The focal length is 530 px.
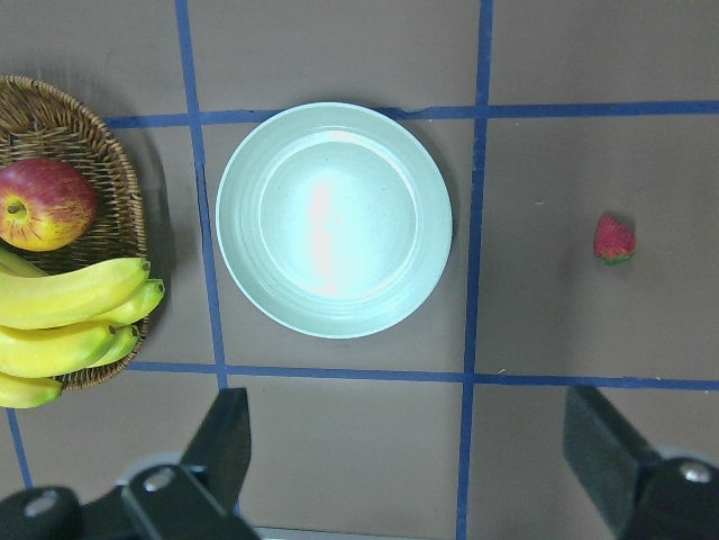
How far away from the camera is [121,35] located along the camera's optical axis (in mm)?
432

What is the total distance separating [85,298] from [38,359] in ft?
0.24

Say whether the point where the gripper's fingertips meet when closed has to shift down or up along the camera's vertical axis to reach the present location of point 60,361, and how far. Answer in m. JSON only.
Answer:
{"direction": "down", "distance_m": 0.036}

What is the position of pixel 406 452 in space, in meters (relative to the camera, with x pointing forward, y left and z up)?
(0.519, -0.037, -0.182)

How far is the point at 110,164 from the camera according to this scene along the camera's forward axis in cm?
44.3

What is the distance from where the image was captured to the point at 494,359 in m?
0.48

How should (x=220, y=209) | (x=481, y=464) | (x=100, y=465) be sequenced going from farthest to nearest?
(x=100, y=465)
(x=481, y=464)
(x=220, y=209)

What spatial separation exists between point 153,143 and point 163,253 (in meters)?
0.10

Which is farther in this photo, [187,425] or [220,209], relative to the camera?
[187,425]

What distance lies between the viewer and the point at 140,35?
43.0 cm

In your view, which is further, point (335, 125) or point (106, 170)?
point (106, 170)

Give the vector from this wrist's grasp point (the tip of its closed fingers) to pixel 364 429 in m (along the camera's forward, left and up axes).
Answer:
(0.357, 0.015, -0.119)

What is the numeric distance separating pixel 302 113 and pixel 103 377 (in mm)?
307

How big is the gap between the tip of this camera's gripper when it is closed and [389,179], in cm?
29.7

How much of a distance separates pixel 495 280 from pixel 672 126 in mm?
181

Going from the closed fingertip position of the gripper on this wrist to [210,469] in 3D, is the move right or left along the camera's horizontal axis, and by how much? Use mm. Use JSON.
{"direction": "left", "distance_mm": 45}

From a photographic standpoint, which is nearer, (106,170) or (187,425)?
(106,170)

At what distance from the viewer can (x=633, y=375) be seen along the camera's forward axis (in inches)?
18.47

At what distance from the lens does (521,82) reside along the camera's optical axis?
0.41m

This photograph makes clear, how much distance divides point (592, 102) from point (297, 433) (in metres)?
0.40

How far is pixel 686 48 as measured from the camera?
39.0cm

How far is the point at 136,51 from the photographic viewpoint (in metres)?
0.43

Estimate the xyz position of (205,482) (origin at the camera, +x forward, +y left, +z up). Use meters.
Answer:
(0.108, 0.034, -0.044)

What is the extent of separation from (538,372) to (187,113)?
0.38 m

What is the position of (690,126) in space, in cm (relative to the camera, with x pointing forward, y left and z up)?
(40.5, -24.9, 11.0)

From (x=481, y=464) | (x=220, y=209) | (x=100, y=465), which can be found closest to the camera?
(x=220, y=209)

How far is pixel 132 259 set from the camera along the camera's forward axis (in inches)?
16.02
